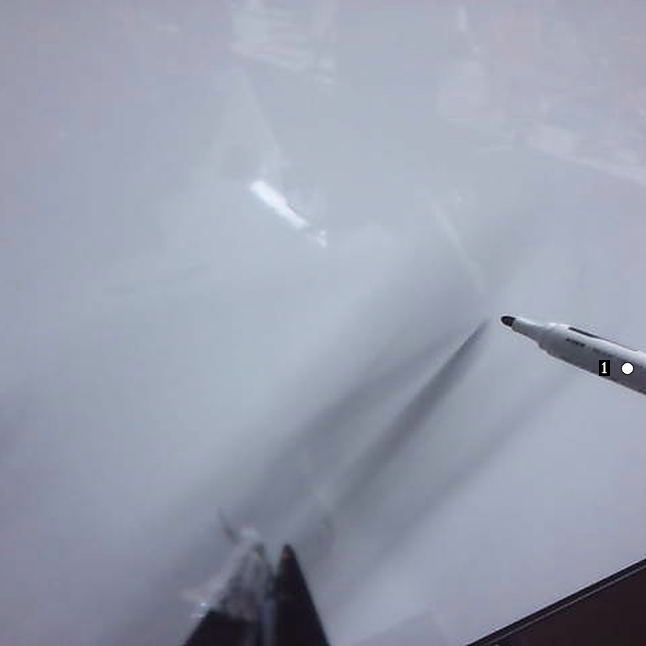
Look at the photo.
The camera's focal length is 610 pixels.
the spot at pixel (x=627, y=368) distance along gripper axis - 13.0 centimeters
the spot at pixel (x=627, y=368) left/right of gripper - right
